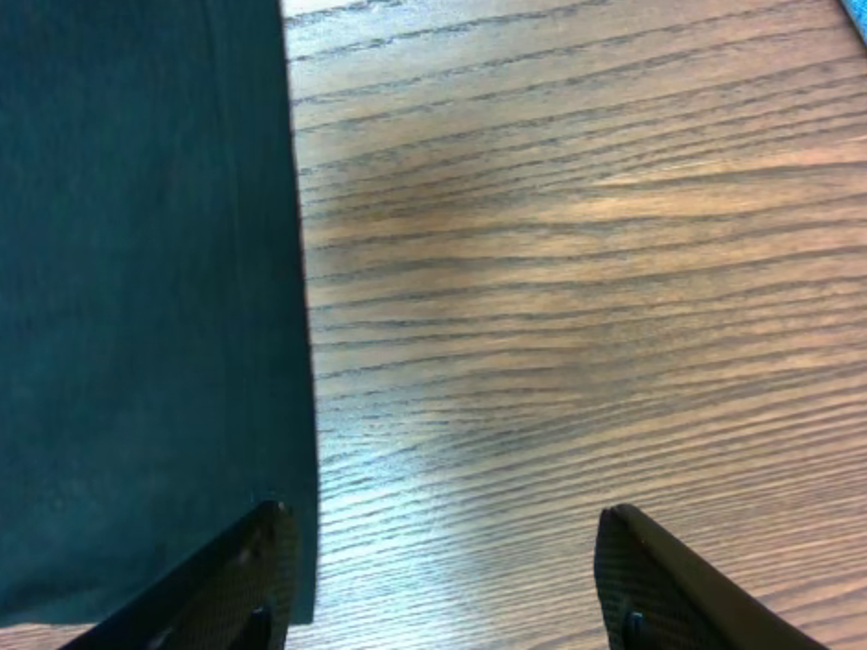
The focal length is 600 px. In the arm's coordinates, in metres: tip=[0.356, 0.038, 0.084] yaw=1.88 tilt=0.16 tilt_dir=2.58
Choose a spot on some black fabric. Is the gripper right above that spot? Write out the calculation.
Black fabric: pixel (87, 407)
Going straight down, the gripper lands at: (408, 336)
Error right in the picture ≈ -0.097 m
Error up in the picture ≈ -0.020 m
Picture right, in the arm's axes = (cos(yaw), sin(yaw)) = (cos(1.88), sin(1.88)) = (-0.304, 0.953)
Picture up, in the arm's axes = (-sin(yaw), cos(yaw)) = (-0.953, -0.304)
Move = error right × picture right + error up × picture up = -0.097 × (-0.304, 0.953) + (-0.020) × (-0.953, -0.304) = (0.049, -0.086) m
Target = tip + move = (0.356, 0.038) + (0.049, -0.086) = (0.405, -0.048) m
Distance to move = √(0.049² + (-0.086)²) = 0.099 m
Lined up (within 0.02 m)? 0.099 ≥ 0.02, so no
